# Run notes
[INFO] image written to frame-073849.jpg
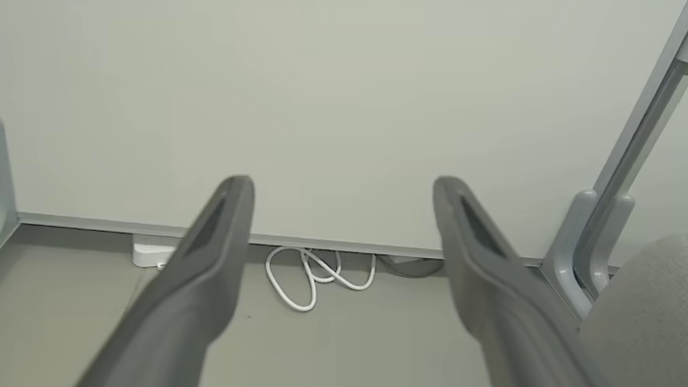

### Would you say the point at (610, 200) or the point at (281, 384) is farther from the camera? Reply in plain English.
Probably the point at (610, 200).

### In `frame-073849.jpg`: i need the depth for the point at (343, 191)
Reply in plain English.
Roughly 811 mm.

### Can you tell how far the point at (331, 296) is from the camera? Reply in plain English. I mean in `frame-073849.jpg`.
863 mm.

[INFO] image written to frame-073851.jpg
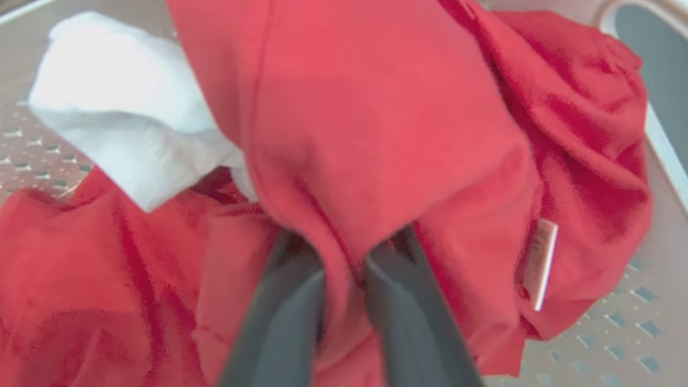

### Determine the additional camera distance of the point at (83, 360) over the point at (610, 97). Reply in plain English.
26 mm.

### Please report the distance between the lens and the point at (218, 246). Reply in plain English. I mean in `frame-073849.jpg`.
The depth is 89 mm.

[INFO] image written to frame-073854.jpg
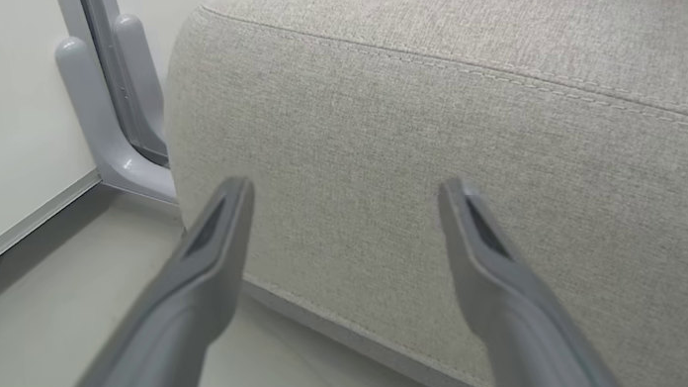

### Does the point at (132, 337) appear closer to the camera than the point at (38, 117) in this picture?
Yes.

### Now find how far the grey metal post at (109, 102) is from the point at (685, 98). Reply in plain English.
The distance is about 603 mm.

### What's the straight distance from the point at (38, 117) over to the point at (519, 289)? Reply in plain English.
Around 592 mm, point to point.

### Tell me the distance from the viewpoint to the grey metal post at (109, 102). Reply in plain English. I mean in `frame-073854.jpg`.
Somewhere near 606 mm.

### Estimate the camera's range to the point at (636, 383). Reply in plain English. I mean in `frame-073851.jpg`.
178 mm, roughly.

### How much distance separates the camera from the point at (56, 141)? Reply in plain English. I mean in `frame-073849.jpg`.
714 mm, roughly.

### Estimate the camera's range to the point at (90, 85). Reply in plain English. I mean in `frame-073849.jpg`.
Approximately 672 mm.

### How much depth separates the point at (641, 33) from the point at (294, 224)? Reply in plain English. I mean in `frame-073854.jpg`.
Looks like 115 mm.

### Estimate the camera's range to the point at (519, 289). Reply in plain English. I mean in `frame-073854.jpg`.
72 mm, roughly.

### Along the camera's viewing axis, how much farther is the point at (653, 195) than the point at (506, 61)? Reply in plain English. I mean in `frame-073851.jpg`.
The point at (653, 195) sits 22 mm further back.

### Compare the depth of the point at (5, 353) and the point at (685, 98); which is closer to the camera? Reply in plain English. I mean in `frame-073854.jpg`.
Looks like the point at (685, 98).

